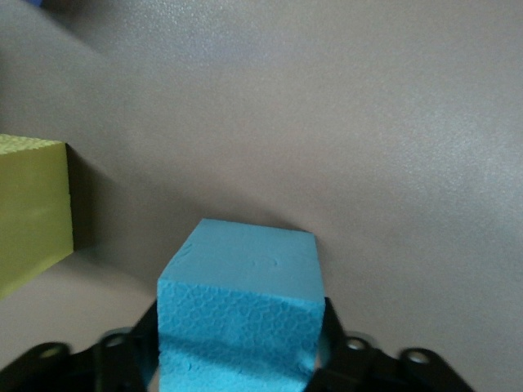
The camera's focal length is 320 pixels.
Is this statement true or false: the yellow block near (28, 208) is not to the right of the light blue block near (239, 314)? true
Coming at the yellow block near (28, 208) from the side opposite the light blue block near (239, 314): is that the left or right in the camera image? left
